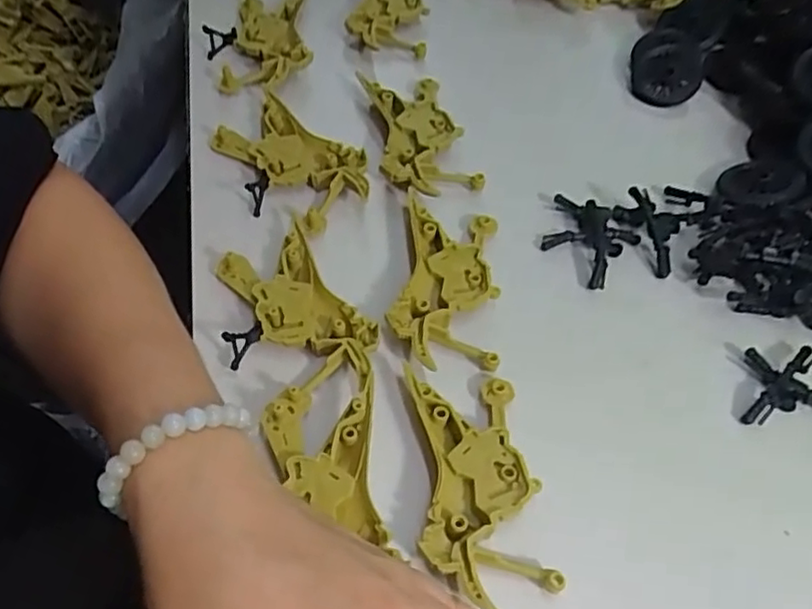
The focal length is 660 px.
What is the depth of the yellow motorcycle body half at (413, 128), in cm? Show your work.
Edge pixels: (357, 75), (483, 186)
Real size ≈ 9.4 cm
Size in pixels = √((483 − 357)² + (186 − 75)²) = 168 px
Depth = focal length × real size ÷ size in pixels = 660 × 9.4 ÷ 168 = 36.9 cm
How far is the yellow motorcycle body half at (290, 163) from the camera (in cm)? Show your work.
Edge pixels: (231, 130), (310, 235)
Real size ≈ 7.2 cm
Size in pixels = √((310 − 231)² + (235 − 130)²) = 131 px
Depth = focal length × real size ÷ size in pixels = 660 × 7.2 ÷ 131 = 36.3 cm
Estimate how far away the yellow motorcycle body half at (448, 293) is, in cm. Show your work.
Edge pixels: (420, 198), (417, 359)
Real size ≈ 7.7 cm
Size in pixels = √((420 − 417)² + (359 − 198)²) = 161 px
Depth = focal length × real size ÷ size in pixels = 660 × 7.7 ÷ 161 = 31.6 cm
